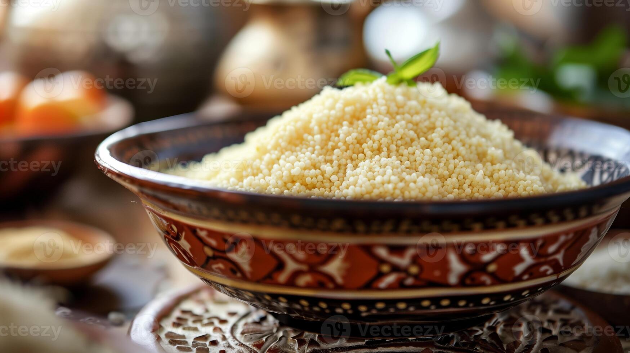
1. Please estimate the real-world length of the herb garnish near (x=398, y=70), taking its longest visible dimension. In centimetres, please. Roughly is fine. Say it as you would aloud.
Four centimetres.
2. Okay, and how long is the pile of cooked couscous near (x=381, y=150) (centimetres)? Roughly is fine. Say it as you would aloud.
Fifteen centimetres.
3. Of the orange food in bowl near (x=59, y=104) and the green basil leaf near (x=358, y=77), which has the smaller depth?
The green basil leaf.
